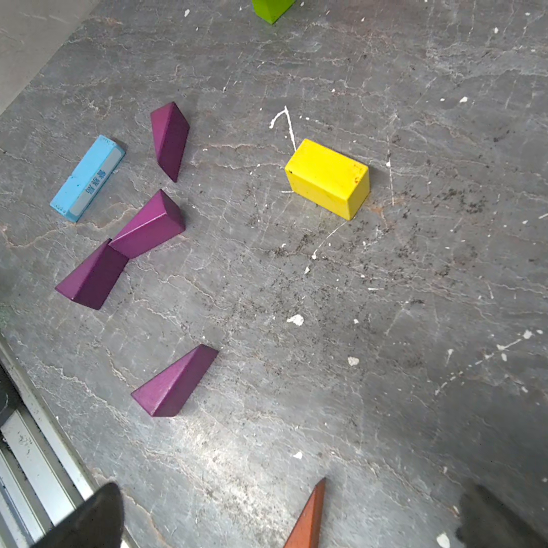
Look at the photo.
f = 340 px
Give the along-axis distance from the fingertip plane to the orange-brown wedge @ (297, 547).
around 53 mm
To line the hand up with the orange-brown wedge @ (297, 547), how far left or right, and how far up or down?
left by 1 mm, then down by 113 mm
